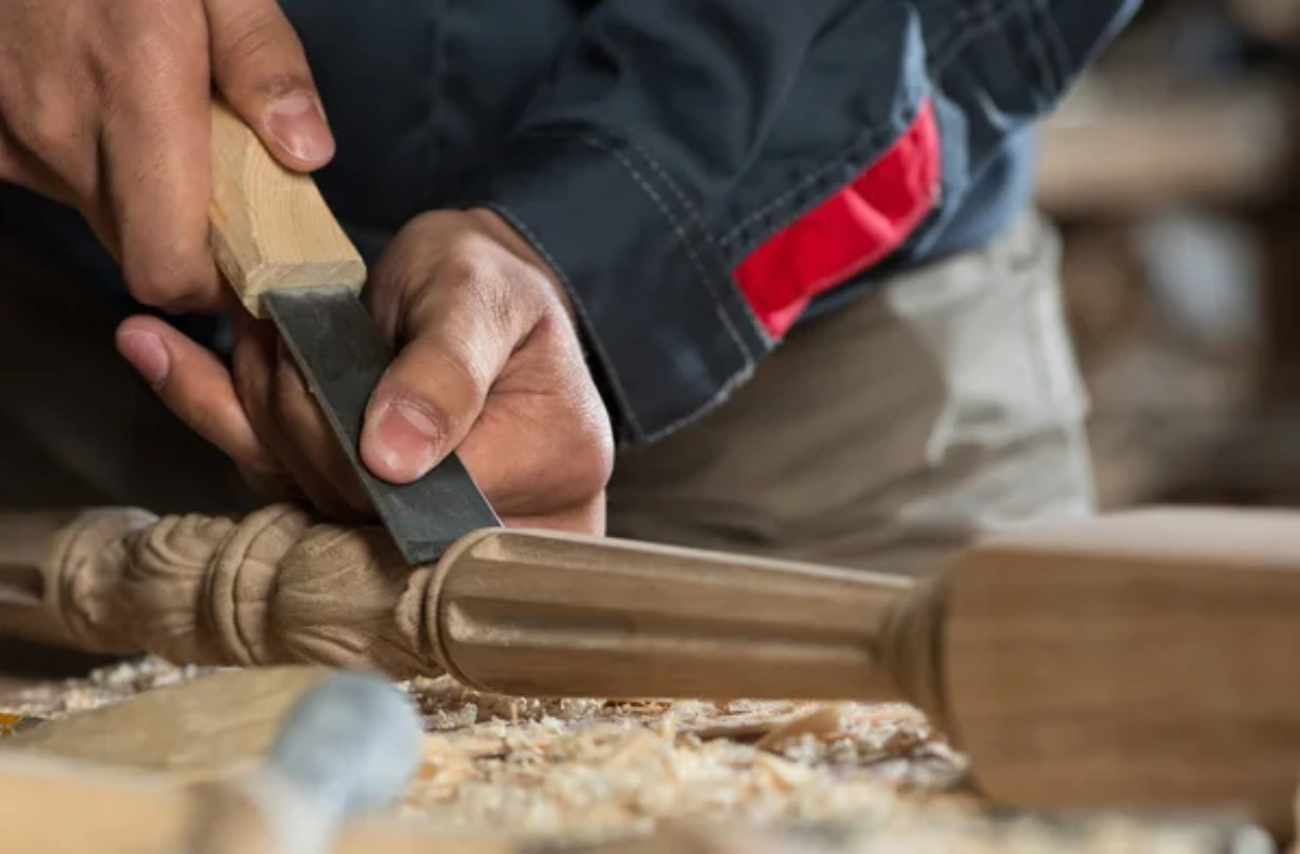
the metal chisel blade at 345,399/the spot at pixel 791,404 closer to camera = metal chisel blade at 345,399
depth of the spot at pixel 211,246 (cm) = 76.1
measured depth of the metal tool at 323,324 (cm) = 72.1
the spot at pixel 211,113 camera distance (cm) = 76.9
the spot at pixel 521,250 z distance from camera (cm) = 79.4
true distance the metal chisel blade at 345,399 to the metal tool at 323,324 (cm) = 2.6
